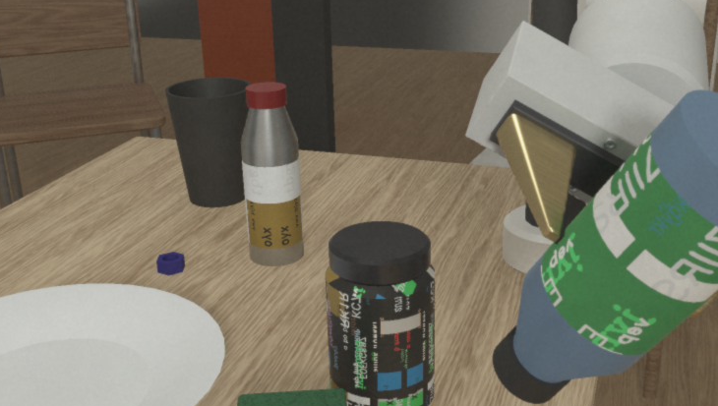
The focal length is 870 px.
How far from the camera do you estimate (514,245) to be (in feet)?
2.124

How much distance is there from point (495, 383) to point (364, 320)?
0.111 meters

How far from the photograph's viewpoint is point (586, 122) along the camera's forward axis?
340mm

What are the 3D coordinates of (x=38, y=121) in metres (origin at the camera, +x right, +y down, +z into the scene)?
(-0.801, -0.204, 2.186)

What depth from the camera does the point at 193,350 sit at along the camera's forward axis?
0.537 meters

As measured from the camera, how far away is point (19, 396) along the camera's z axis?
0.514 m

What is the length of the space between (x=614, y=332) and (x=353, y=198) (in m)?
0.523

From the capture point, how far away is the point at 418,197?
80.6 cm

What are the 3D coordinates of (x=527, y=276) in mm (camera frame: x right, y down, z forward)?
(63, 28, 325)

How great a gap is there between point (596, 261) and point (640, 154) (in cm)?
3.8

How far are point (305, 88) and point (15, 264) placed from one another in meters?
1.957

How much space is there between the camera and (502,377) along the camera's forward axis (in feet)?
1.130

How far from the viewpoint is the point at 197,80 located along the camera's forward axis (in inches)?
31.86

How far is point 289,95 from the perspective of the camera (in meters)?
2.631

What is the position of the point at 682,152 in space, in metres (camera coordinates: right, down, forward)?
(0.096, -0.015, 0.259)

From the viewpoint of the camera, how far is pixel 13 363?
0.548 meters

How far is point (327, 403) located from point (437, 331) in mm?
145

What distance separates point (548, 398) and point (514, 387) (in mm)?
15

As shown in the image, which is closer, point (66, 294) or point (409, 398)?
point (409, 398)
